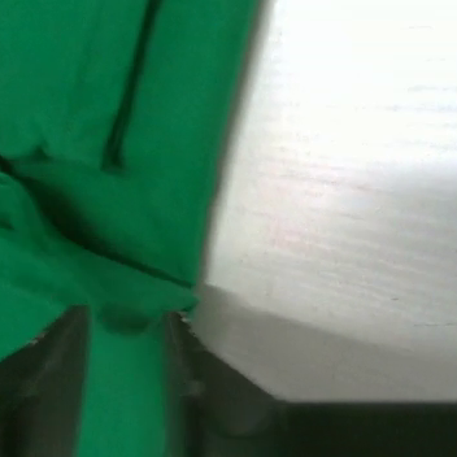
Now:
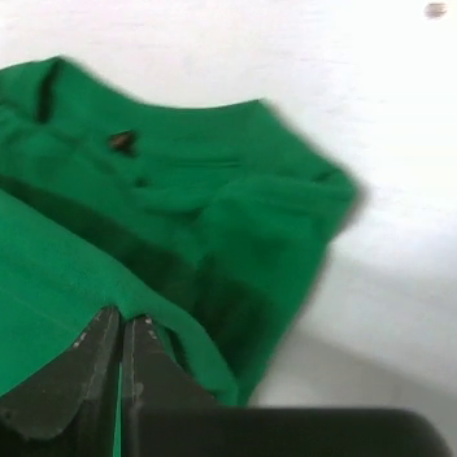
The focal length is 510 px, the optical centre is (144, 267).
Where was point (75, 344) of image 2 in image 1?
on the gripper
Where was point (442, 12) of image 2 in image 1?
out of view
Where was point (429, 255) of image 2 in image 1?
[279, 128]
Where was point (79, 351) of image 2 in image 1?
on the gripper
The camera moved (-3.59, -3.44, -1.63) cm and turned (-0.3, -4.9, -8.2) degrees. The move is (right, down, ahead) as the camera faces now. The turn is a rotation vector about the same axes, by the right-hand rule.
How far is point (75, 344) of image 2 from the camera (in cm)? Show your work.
Match in image 1: it moves with the camera, so can't triangulate
Depth by eye ≈ 11.3 cm
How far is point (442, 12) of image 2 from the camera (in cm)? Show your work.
Match in image 1: out of view, so can't triangulate
Depth by eye ≈ 16.7 cm
